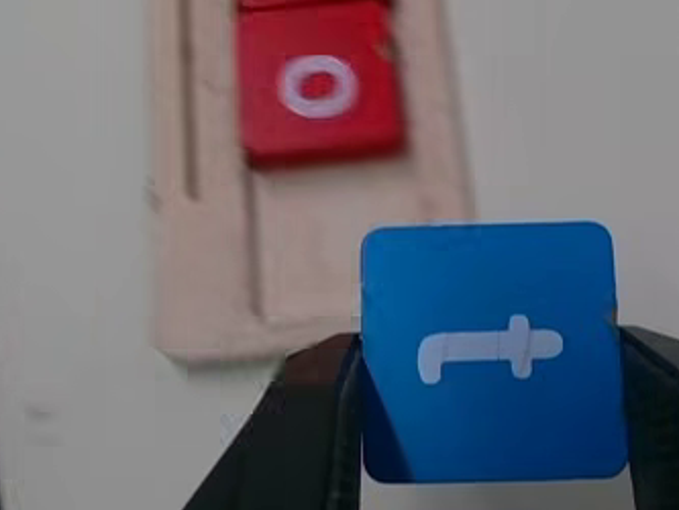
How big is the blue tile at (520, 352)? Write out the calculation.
Actual size ≈ 3.0 cm
Edges: (363, 357), (618, 349)
Size in pixels = √((618 - 363)² + (357 - 349)²) = 255 px
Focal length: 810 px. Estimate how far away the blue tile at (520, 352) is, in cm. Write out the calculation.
Depth = focal length · actual size / size in pixels = 810 · 3.0 / 255 = 9.5 cm
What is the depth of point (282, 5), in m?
0.161
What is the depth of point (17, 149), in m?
0.163
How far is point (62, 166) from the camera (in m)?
0.161
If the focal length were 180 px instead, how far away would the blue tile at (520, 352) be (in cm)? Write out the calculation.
Depth = focal length · actual size / size in pixels = 180 · 3.0 / 255 = 2.1 cm
